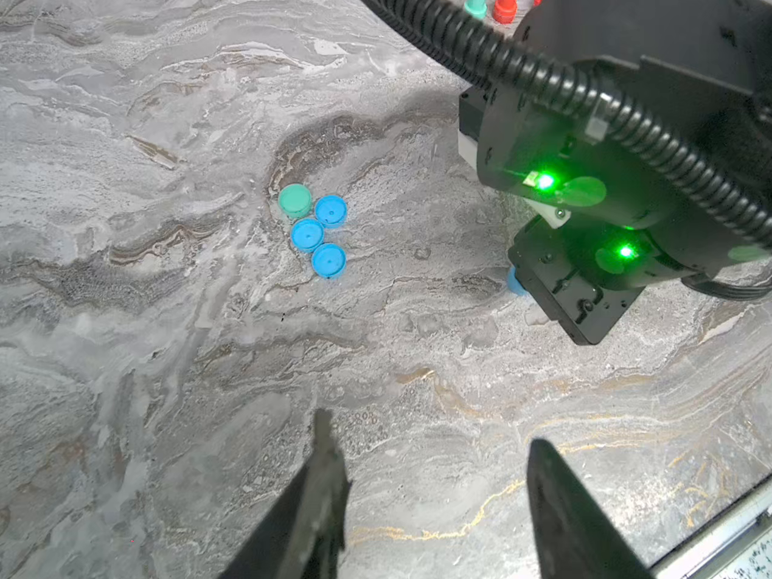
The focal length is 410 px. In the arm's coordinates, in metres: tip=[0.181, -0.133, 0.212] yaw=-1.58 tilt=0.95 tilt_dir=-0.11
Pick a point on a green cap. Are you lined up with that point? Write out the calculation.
Green cap: pixel (293, 196)
Spot straight below the gripper: (394, 460)
Error right in the image ~ -0.092 m
Error up in the image ~ 0.183 m
Image right, in the arm's axes = (cos(yaw), sin(yaw)) = (cos(-1.58), sin(-1.58)) = (-0.009, -1.000)
Image up, in the arm's axes = (-sin(yaw), cos(yaw)) = (1.000, -0.009)
Move = error right * image right + error up * image up = -0.092 * (-0.009, -1.000) + 0.183 * (1.000, -0.009) = (0.184, 0.090) m
Target = tip + move = (0.181, -0.133) + (0.184, 0.090) = (0.365, -0.043) m
Distance to move = sqrt(0.184**2 + 0.090**2) = 0.205 m
Lined up (within 0.02 m)? 0.205 >= 0.02, so no
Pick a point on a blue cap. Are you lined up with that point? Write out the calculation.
Blue cap: pixel (330, 257)
Spot straight below the gripper: (394, 460)
Error right in the image ~ -0.056 m
Error up in the image ~ 0.134 m
Image right, in the arm's axes = (cos(yaw), sin(yaw)) = (cos(-1.58), sin(-1.58)) = (-0.009, -1.000)
Image up, in the arm's axes = (-sin(yaw), cos(yaw)) = (1.000, -0.009)
Move = error right * image right + error up * image up = -0.056 * (-0.009, -1.000) + 0.134 * (1.000, -0.009) = (0.135, 0.055) m
Target = tip + move = (0.181, -0.133) + (0.135, 0.055) = (0.316, -0.078) m
Distance to move = sqrt(0.135**2 + 0.055**2) = 0.146 m
Lined up (within 0.02 m)? 0.146 >= 0.02, so no
